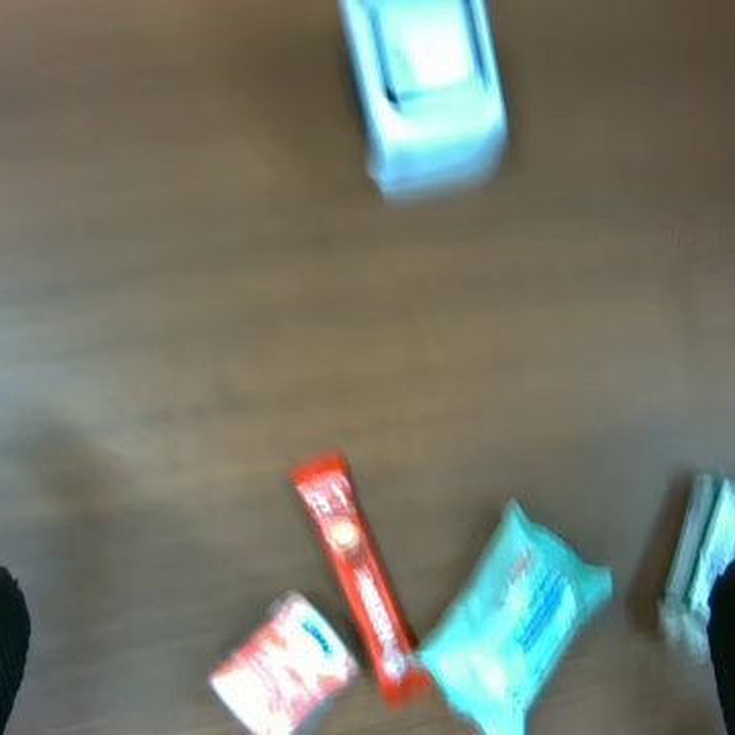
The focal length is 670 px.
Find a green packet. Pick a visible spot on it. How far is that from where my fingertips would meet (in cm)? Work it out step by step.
Where the fingertips would meet: pixel (364, 603), depth ≈ 9.5 cm
Green packet: pixel (495, 650), depth ≈ 38.5 cm
Forward = object depth − fingertip depth = 38.5 − 9.5 = 29.0 cm
Right of the fingertips ≈ 7.3 cm
Down from the fingertips ≈ 13.1 cm
Total distance = √(forward² + right² + down²) = √(29.0² + 7.3² + 13.1²) = 32.6 cm
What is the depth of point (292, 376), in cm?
44.7
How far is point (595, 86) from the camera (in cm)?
52.9
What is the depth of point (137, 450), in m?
0.424
